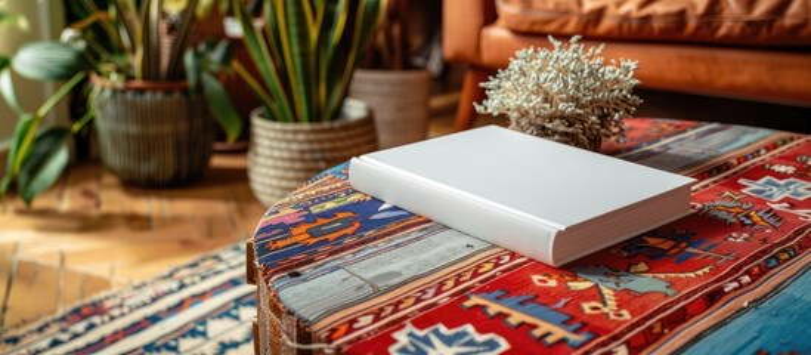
[request] Looking at this photo, is the book spine farther from the camera than the dried flower arrangement?
[reply] no
[request] I'm checking: the green leaf near column 43, row 163 further than 100cm from the camera?
[reply] yes
[request] Tell me whether the white book is closer to the camera than the woven basket planter near column 305, row 148.
[reply] yes
[request] dist the green leaf near column 43, row 163 to the book spine near column 454, row 209? (in centimeters)
[reply] 122cm
[request] How much distance separates the camera from the point at column 308, row 253? (in centimeters)
[reply] 109cm
[request] What distance is there between the dried flower arrangement near column 565, row 93 and the woven basket planter near column 305, row 148? (in centimeters)
[reply] 90cm
[request] For this image, determine the depth of the point at column 11, row 287. (in centimeters)
[reply] 185cm
